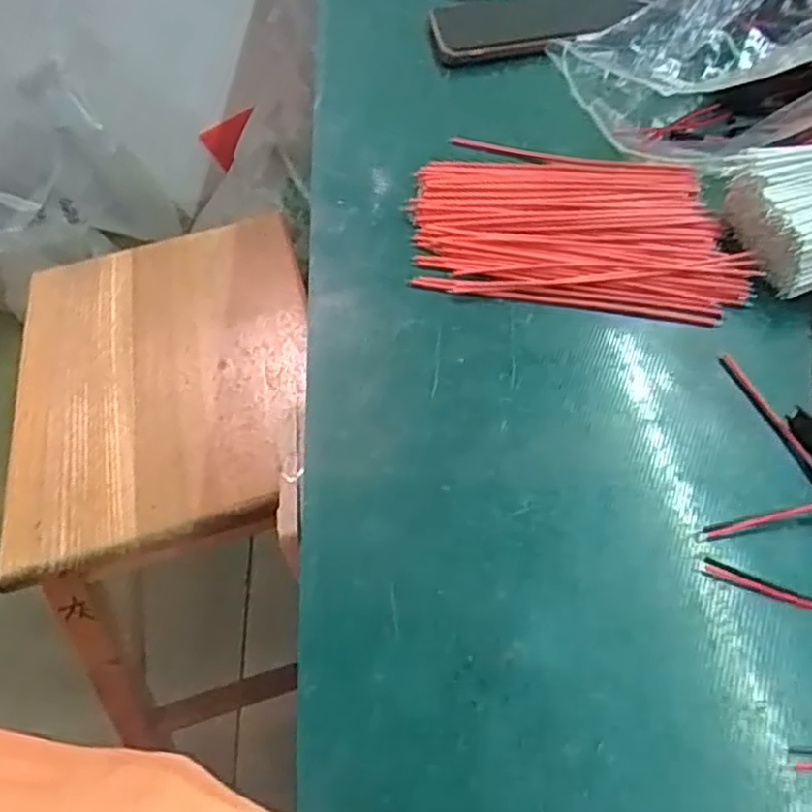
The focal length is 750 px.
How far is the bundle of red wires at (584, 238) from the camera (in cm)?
38.9
